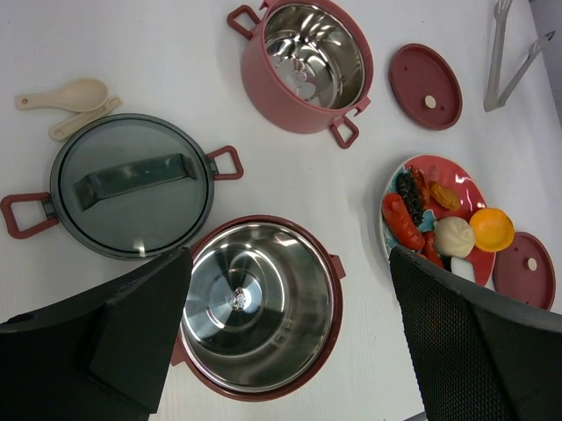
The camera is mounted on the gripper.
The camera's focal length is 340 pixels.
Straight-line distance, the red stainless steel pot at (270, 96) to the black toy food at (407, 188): 211 mm.
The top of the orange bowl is 53 mm above the table.
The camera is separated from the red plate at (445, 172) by 497 mm.
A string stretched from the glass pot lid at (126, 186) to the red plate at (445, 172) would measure 423 mm.
